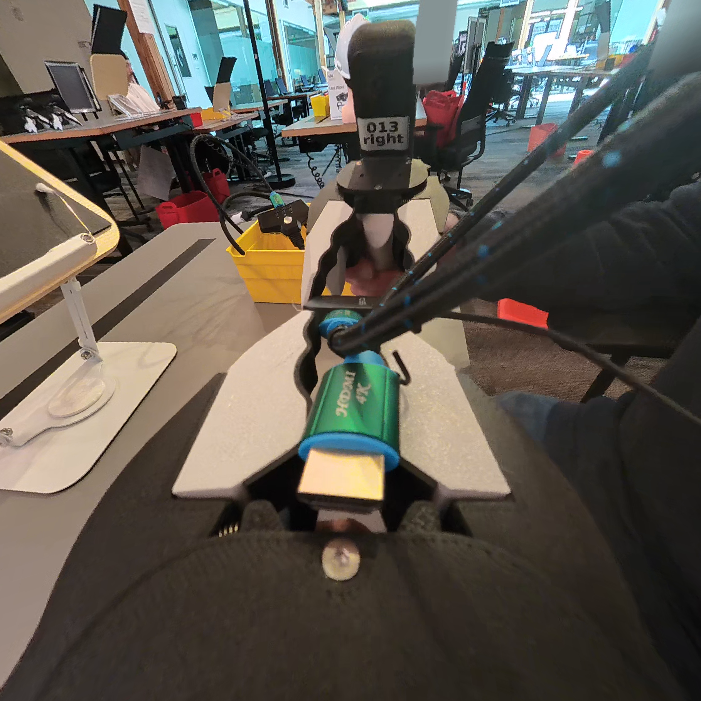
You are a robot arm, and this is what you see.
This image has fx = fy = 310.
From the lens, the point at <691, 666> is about 18.4 centimeters away.
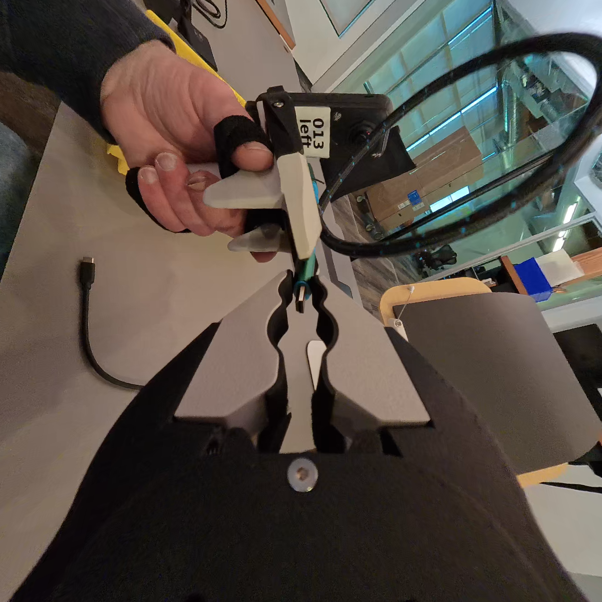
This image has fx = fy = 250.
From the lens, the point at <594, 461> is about 115.8 centimeters away.
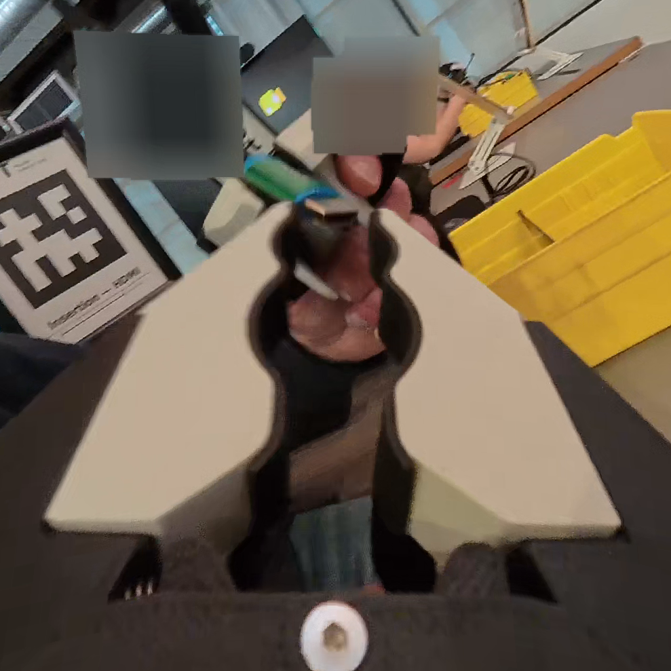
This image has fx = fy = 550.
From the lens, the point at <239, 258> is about 10.8 centimeters away.
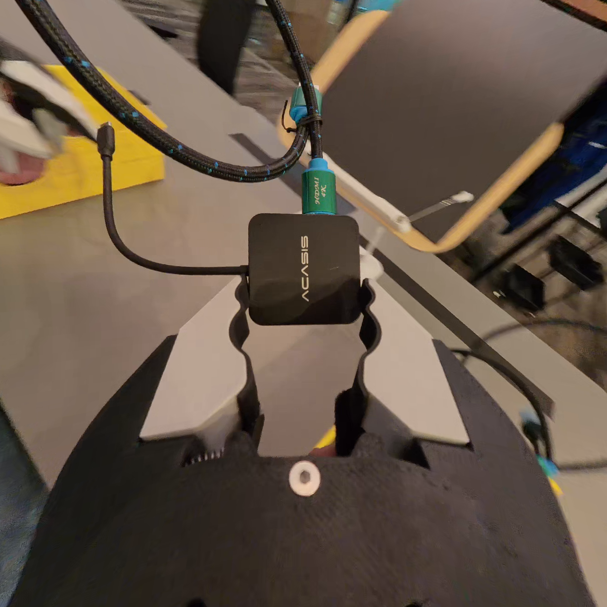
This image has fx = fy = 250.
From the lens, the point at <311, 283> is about 13.5 centimeters away.
